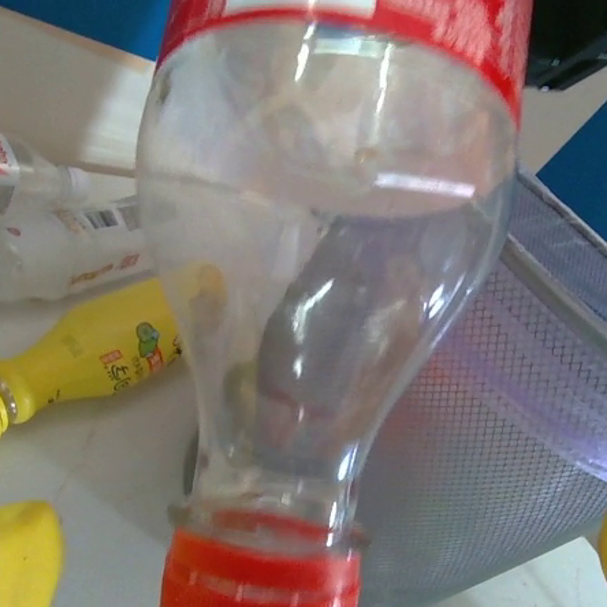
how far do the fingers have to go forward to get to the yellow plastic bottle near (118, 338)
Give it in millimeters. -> 250
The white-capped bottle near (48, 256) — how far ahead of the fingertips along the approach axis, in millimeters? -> 287
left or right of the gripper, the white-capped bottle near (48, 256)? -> left
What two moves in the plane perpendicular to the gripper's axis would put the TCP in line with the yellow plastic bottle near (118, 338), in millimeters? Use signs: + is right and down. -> (-139, 90)
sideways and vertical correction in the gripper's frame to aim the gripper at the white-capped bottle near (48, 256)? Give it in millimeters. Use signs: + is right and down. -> (-194, 45)
